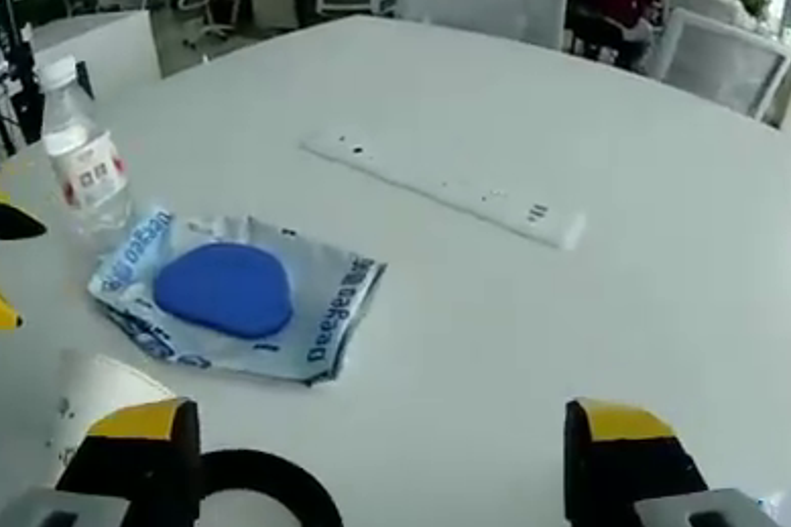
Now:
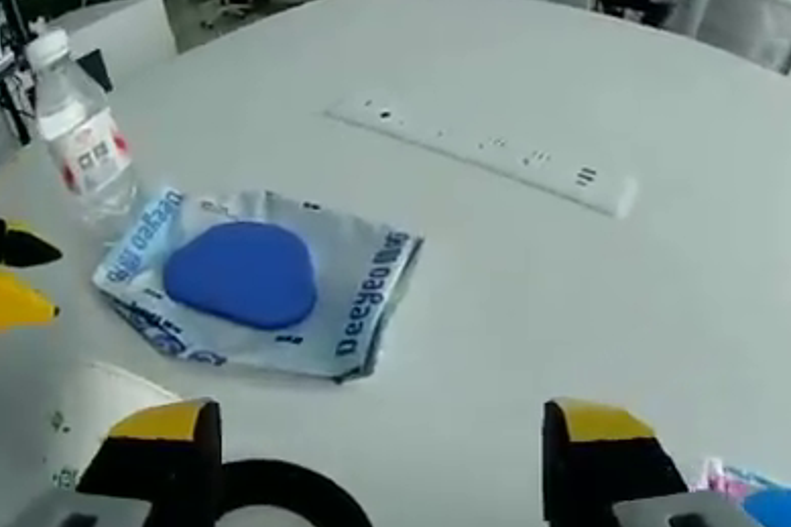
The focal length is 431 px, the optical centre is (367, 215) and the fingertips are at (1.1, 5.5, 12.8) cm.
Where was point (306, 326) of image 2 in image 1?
[281, 336]
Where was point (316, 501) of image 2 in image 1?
[288, 487]
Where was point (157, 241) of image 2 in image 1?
[148, 256]
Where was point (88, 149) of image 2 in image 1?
[89, 168]
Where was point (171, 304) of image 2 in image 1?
[161, 313]
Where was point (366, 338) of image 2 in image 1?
[334, 347]
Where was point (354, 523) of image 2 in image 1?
[323, 507]
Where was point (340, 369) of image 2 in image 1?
[310, 373]
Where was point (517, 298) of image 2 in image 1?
[469, 318]
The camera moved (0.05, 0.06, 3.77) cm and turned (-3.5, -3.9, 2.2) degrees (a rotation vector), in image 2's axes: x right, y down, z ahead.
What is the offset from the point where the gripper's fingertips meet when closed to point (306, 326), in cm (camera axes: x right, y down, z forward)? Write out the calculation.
In image 1: (281, 336)
Lens distortion: too large to triangulate
Estimated depth ≈ 23.3 cm
Right of the camera ≈ -3.4 cm
Down from the camera ≈ 6.2 cm
From the fingertips = (right, down, depth) − fingertips = (-3.4, 6.2, 23.3) − (1.1, 5.5, 12.8) = (-4.5, 0.7, 10.5) cm
Between the fingers? no
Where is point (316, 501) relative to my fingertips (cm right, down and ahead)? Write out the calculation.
In image 1: (288, 487)
Lens distortion: large, but it has little effect on this depth
Without the rotation = (288, 487) rotated by (3.5, 3.9, -2.2) degrees = (330, 451)
Shift in y = 451 − 501 = -50 px
Pixels from centre = 451 − 215 = 236 px
Depth = (focal length × move down − pixels from centre × move ahead) ÷ shift = (431 × 0.06 − 236 × 3.77) ÷ (-50) = (25.86 − 889.72) ÷ (-50) = -863.86 ÷ (-50) = 17.3 cm
Right of the camera ≈ -2.5 cm
Down from the camera ≈ 13.8 cm
From the fingertips = (right, down, depth) − fingertips = (-2.5, 13.8, 17.3) − (1.1, 5.5, 12.8) = (-3.6, 8.3, 4.5) cm
Between the fingers? no
